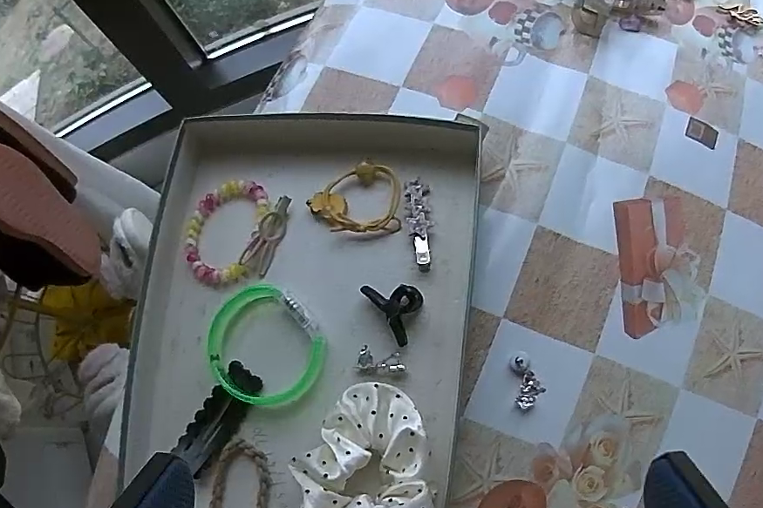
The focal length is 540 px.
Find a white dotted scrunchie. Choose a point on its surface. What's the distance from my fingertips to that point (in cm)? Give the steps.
Where the fingertips would meet: pixel (422, 454), depth ~ 12.9 cm
White dotted scrunchie: pixel (371, 421), depth ~ 30.3 cm
Forward = object depth - fingertip depth = 30.3 - 12.9 = 17.4 cm
Right of the fingertips ~ -2.8 cm
Down from the fingertips ~ 2.9 cm
Total distance = sqrt(forward**2 + right**2 + down**2) = sqrt(17.4**2 + (-2.8)**2 + 2.9**2) = 17.9 cm
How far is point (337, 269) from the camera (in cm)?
34.4
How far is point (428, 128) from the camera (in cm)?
33.1
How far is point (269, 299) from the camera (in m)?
0.343
